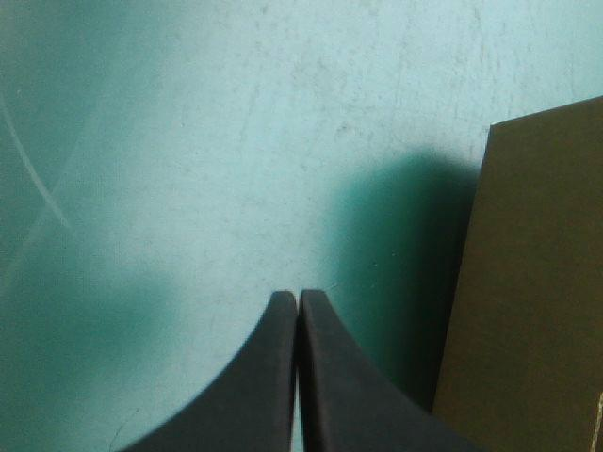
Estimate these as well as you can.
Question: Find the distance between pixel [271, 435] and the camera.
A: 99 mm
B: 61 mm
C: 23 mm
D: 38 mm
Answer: B

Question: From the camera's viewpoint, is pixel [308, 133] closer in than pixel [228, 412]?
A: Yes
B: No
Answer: B

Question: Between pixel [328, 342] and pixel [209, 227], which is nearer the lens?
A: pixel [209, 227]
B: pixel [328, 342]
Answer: B

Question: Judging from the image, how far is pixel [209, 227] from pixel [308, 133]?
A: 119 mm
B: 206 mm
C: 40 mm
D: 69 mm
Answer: D

